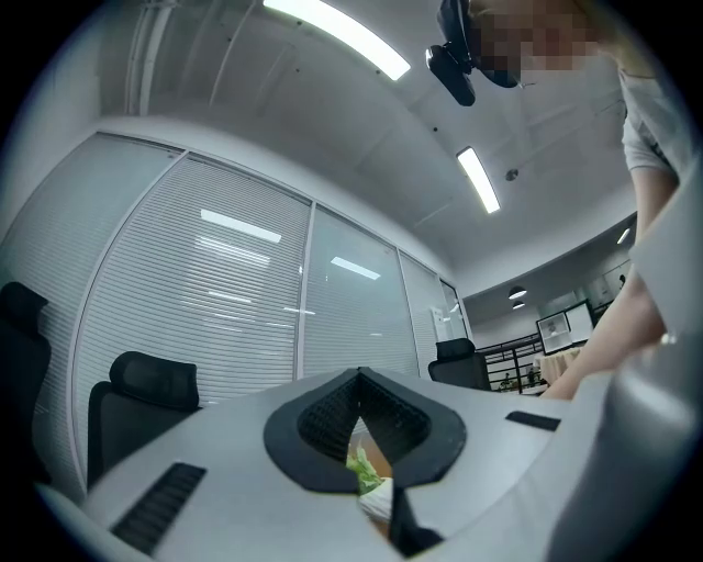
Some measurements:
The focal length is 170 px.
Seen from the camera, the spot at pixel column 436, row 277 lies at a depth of 2390 millimetres.
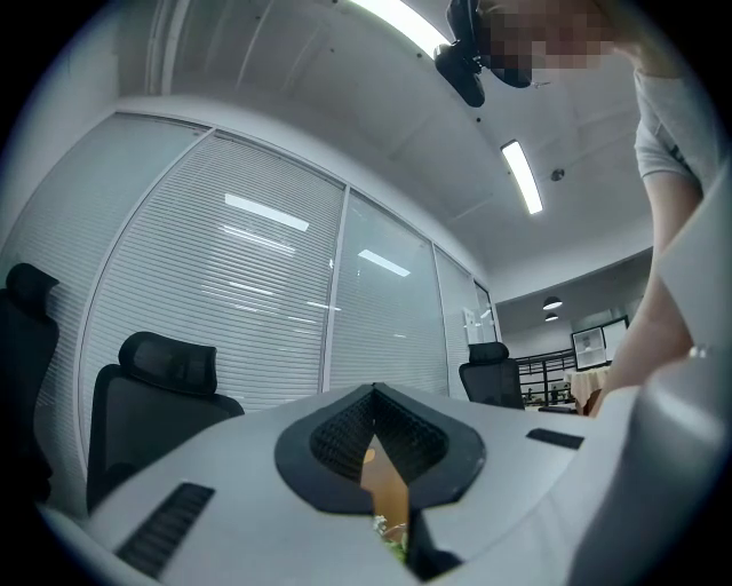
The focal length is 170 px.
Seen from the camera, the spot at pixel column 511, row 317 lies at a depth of 4668 millimetres.
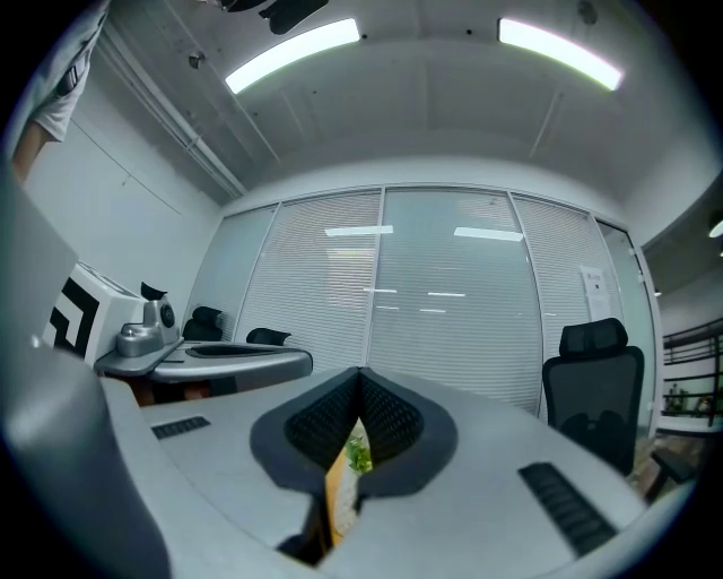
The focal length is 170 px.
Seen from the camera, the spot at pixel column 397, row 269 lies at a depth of 1045 millimetres.
